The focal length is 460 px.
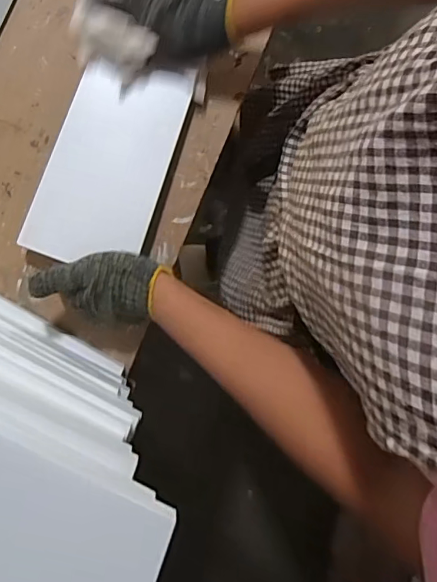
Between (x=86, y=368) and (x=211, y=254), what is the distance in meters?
0.829

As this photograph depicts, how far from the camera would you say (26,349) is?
474 mm

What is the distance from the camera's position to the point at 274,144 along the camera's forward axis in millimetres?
590

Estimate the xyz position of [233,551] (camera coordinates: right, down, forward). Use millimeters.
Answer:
(8, 585, 1468)

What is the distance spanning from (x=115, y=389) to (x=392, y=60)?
0.388 metres

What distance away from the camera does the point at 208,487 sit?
143.0 cm

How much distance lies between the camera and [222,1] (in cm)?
45.6

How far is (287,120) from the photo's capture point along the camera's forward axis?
57.7 centimetres

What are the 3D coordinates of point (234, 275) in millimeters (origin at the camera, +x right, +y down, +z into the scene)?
(16, -34, 668)

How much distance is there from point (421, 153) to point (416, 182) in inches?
0.58

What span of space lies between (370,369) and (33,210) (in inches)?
14.69

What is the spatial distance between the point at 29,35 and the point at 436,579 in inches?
23.54

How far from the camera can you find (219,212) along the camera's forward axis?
133.5 centimetres

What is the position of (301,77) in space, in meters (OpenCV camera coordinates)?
(0.113, -0.285, 0.583)

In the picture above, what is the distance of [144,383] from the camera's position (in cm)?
138.9

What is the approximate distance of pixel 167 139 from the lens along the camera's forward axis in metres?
0.512

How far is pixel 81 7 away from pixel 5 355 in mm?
385

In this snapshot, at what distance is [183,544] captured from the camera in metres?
1.428
